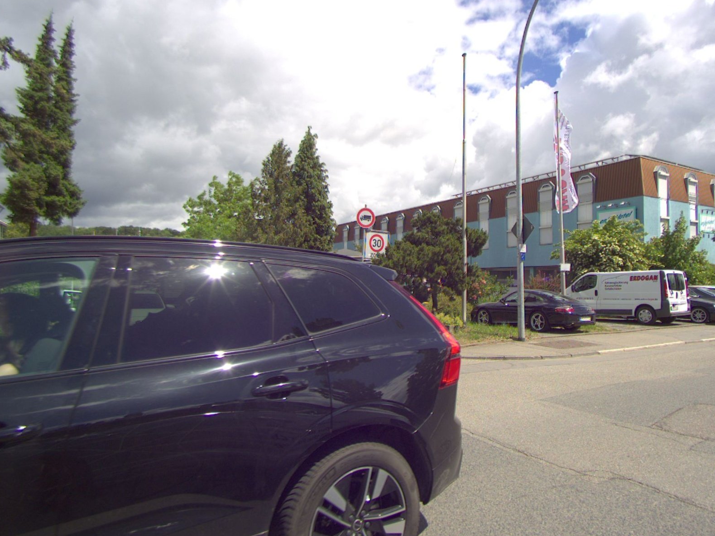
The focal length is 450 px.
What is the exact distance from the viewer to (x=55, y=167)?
18015mm

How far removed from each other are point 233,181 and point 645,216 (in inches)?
1353

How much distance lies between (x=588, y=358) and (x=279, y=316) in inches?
324

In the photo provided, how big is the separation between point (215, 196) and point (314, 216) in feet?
51.1

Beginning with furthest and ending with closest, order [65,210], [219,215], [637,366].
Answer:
[219,215] > [65,210] > [637,366]

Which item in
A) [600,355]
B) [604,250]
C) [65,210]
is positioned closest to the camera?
[600,355]

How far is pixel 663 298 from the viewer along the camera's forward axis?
15.8 meters

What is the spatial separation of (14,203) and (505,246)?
126 feet

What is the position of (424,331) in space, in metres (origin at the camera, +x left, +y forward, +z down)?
(-0.36, 2.39, 0.33)

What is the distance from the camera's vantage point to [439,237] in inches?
488

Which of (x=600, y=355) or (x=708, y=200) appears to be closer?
(x=600, y=355)

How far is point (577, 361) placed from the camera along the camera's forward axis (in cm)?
882

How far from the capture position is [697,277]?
85.2 feet

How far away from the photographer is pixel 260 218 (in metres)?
30.6

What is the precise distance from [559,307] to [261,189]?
2135cm

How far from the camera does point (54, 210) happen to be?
18.2m

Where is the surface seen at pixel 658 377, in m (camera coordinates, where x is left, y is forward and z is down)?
(-4.80, 7.06, 1.69)

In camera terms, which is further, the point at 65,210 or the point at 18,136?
the point at 65,210

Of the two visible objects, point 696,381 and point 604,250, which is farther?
point 604,250

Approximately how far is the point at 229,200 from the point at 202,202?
2.33 metres

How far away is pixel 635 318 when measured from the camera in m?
16.5

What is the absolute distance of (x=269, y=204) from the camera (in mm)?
30541

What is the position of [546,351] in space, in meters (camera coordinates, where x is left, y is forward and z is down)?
(-4.17, 9.76, 1.76)
